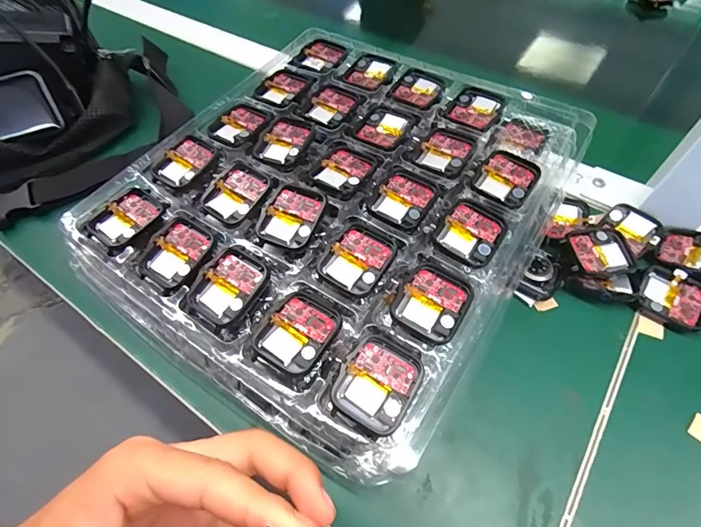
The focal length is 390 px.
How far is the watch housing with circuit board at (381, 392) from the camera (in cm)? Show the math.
Edges: (400, 348), (355, 421)
Physical size ≈ 4.4 cm
Size in the image = √((400 − 355)² + (421 − 348)²) = 86 px
Distance = focal length × physical size ÷ size in the image = 390 × 4.4 ÷ 86 = 20.0 cm
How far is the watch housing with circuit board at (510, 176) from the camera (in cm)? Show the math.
Edges: (481, 166), (531, 191)
Physical size ≈ 3.8 cm
Size in the image = √((531 − 481)² + (191 − 166)²) = 56 px
Distance = focal length × physical size ÷ size in the image = 390 × 3.8 ÷ 56 = 26.5 cm
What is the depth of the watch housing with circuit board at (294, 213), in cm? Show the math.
Edges: (303, 189), (275, 244)
Physical size ≈ 4.0 cm
Size in the image = √((303 − 275)² + (244 − 189)²) = 62 px
Distance = focal length × physical size ÷ size in the image = 390 × 4.0 ÷ 62 = 25.2 cm
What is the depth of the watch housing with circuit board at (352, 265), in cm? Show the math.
Edges: (374, 232), (339, 287)
Physical size ≈ 3.9 cm
Size in the image = √((374 − 339)² + (287 − 232)²) = 65 px
Distance = focal length × physical size ÷ size in the image = 390 × 3.9 ÷ 65 = 23.4 cm
